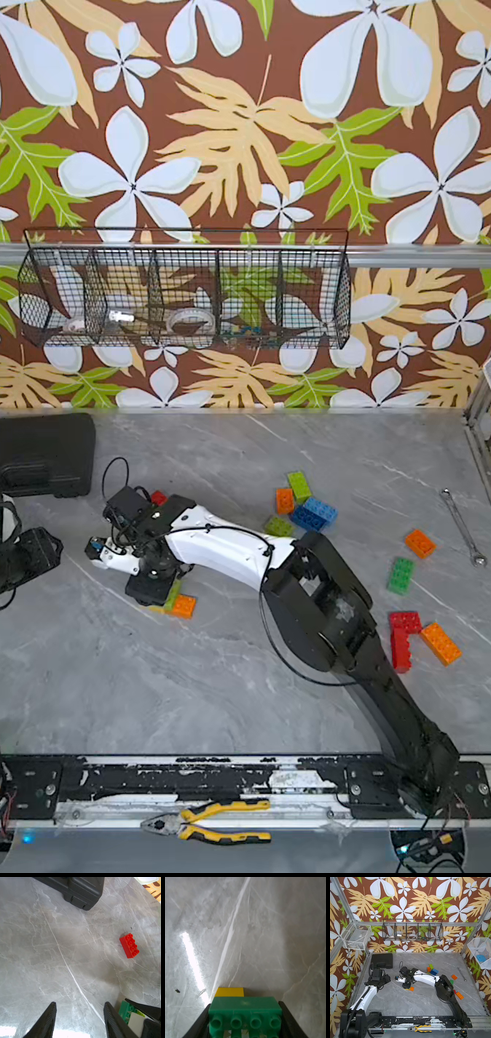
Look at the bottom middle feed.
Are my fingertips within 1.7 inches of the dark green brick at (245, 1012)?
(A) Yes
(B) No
(A)
